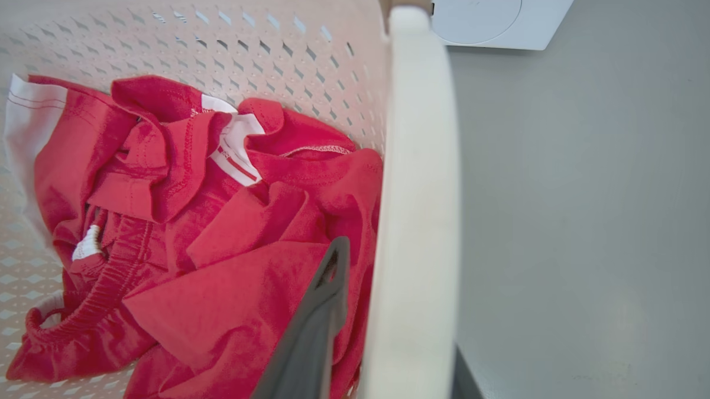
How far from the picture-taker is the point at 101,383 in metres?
0.15

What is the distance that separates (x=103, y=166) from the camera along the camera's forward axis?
0.548 feet

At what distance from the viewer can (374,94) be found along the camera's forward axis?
119 mm

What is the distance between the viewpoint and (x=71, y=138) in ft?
0.54

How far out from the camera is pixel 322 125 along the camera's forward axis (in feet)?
0.48

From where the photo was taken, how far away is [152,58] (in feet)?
0.46

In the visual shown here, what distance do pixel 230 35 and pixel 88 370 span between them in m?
0.19

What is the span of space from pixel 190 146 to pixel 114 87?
0.154ft

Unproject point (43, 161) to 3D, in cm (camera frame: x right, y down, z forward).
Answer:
(-18.2, -2.2, 16.8)

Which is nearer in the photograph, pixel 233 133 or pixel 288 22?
pixel 288 22

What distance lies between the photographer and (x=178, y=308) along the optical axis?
123 millimetres

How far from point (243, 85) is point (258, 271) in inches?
3.54

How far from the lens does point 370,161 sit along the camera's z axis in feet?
0.43

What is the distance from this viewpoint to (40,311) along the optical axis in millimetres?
158

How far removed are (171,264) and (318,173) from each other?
91 millimetres

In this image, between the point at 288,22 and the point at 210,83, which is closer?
the point at 288,22

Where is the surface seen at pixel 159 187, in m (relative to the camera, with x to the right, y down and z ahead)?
(-0.107, -0.006, 0.162)

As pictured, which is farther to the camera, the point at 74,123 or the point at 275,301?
the point at 74,123

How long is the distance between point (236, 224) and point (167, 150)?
0.231 feet

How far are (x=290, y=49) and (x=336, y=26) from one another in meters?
0.02

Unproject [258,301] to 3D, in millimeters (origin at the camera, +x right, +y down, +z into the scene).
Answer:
(-39, 41, 114)
